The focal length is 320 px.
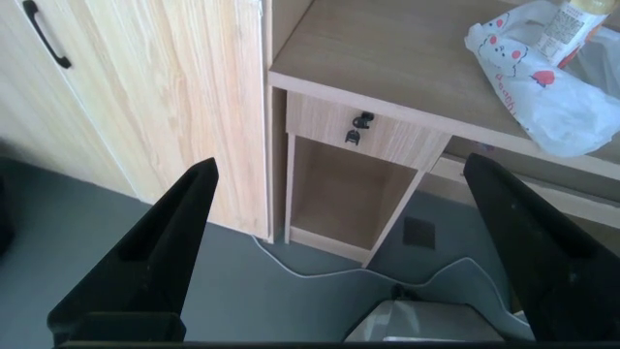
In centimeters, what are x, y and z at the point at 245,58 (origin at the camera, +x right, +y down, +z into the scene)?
(-10.3, -19.8, 52.1)

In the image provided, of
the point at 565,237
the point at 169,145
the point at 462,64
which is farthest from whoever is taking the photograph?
the point at 169,145

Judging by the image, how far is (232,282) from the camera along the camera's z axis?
1001 millimetres

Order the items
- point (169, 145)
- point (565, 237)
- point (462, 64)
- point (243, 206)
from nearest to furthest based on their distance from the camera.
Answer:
1. point (565, 237)
2. point (462, 64)
3. point (169, 145)
4. point (243, 206)

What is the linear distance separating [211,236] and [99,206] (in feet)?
1.31

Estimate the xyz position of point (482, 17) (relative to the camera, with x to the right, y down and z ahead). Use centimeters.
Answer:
(39.0, -36.2, 71.0)

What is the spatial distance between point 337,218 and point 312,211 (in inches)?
3.27

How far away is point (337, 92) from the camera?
520 mm

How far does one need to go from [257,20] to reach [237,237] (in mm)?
770

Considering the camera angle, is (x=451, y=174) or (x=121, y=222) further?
(x=121, y=222)

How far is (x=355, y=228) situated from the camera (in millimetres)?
1008

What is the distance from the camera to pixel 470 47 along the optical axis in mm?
539

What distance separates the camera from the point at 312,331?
0.95 m

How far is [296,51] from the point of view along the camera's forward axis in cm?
56.4

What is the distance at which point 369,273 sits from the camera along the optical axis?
1056 millimetres

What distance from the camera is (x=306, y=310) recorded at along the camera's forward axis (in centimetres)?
97.7

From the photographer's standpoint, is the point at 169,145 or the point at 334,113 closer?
the point at 334,113

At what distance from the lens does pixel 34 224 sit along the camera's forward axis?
1034 mm

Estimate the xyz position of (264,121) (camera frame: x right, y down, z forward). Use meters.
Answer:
(-0.084, -0.113, 0.619)

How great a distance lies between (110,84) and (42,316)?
0.70m

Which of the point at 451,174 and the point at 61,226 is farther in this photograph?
the point at 61,226

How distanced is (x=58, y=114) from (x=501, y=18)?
3.297ft

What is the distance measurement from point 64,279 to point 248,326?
0.56m
